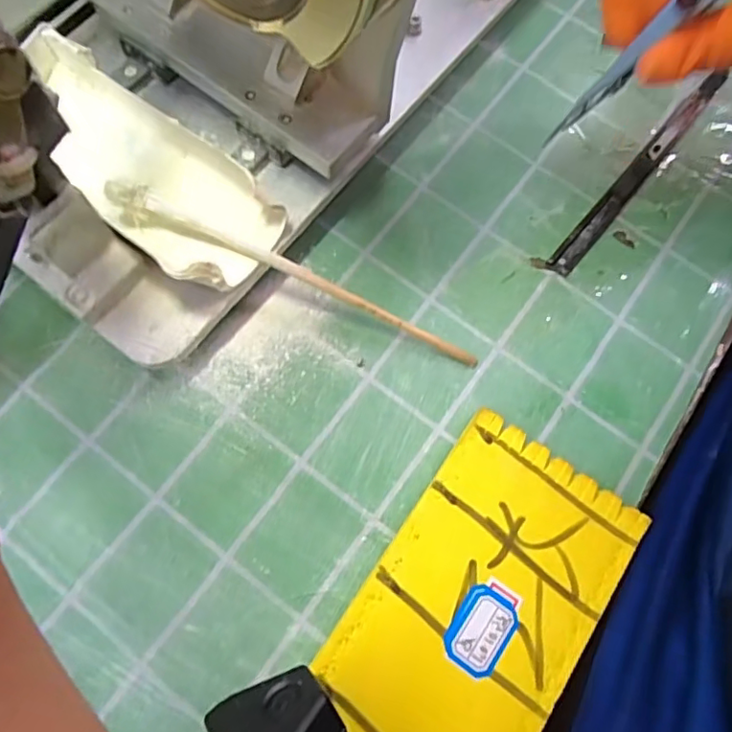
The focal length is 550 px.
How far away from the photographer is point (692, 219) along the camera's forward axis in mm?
281

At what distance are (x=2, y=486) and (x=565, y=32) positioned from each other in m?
0.363

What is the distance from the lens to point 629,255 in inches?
10.75

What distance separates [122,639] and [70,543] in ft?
0.139

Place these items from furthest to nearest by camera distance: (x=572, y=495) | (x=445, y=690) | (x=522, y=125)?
(x=522, y=125) → (x=572, y=495) → (x=445, y=690)

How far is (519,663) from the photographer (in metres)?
0.205

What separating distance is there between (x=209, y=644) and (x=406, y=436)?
0.368ft

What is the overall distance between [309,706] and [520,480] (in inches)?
4.81

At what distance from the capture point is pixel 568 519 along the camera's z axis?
0.221 m

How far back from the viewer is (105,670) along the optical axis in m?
0.207

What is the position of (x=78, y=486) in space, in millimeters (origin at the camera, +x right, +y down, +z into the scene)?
(-118, 49, 227)

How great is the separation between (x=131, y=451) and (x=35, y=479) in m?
0.038

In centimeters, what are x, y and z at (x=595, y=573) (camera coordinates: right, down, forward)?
(9.0, 8.1, 21.6)

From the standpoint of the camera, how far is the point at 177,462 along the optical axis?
0.760 ft

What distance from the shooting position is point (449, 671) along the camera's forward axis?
203 millimetres

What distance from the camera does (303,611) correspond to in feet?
0.716

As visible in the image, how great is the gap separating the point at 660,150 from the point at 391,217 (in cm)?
14.6

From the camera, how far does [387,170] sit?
0.280 meters

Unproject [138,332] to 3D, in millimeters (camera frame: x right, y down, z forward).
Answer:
(-93, -13, 226)

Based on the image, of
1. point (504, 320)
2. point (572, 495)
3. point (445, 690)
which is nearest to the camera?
point (445, 690)

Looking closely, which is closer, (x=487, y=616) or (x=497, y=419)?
(x=487, y=616)

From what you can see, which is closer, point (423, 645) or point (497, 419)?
point (423, 645)

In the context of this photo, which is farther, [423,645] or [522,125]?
[522,125]
